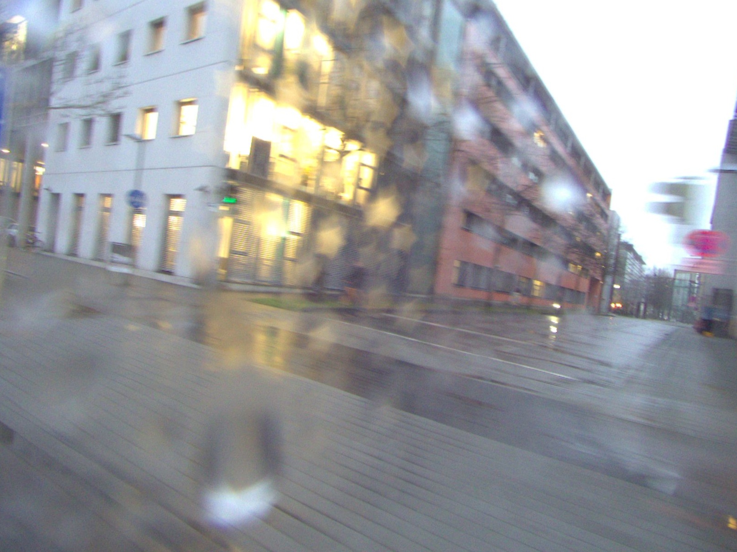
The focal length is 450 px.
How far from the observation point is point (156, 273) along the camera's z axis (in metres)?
17.8

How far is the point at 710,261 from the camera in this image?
9673mm

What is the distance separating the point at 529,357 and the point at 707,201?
5.47 m

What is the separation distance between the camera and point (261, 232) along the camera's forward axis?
710 inches

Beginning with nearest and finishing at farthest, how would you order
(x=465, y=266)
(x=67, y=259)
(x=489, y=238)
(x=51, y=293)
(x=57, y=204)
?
(x=51, y=293), (x=67, y=259), (x=57, y=204), (x=465, y=266), (x=489, y=238)

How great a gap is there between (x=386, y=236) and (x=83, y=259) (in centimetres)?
1467

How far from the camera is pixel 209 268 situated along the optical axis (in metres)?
11.9

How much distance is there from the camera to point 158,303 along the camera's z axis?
1143 cm

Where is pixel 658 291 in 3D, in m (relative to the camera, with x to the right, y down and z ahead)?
(6.71, 0.35, 10.29)

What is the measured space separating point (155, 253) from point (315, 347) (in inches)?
478

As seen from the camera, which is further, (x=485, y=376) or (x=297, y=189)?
(x=297, y=189)

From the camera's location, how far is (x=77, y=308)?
29.6ft

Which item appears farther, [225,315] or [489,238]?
[489,238]

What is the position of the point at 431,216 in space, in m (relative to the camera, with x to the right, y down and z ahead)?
(4.03, -3.62, 29.00)

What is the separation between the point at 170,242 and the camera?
713 inches

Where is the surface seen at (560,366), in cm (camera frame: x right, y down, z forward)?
(425, 194, 990)

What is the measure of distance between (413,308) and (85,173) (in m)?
16.7

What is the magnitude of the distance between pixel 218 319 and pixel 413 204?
713 inches

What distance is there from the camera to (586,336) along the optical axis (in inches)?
750

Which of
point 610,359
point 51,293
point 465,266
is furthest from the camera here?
point 465,266

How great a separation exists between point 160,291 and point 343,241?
993 centimetres

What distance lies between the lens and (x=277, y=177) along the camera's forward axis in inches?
740

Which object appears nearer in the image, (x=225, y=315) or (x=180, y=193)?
(x=225, y=315)
